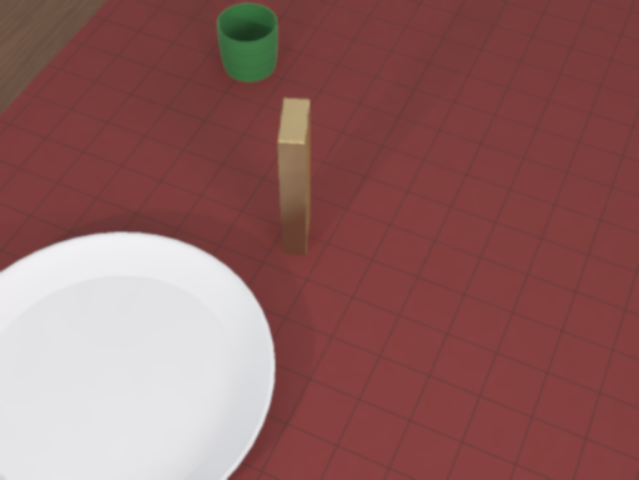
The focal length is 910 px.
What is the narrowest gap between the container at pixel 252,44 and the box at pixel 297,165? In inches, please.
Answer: 7.0 inches
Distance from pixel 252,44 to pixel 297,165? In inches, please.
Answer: 9.5 inches
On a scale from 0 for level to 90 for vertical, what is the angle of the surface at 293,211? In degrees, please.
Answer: 90 degrees
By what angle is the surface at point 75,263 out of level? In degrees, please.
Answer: 32 degrees
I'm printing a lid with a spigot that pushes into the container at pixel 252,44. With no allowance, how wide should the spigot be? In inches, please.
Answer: 2.3 inches
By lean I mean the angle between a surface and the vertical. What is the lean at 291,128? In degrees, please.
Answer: 90 degrees
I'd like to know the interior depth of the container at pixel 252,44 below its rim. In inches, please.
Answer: 2.1 inches
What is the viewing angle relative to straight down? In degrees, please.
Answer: 37 degrees
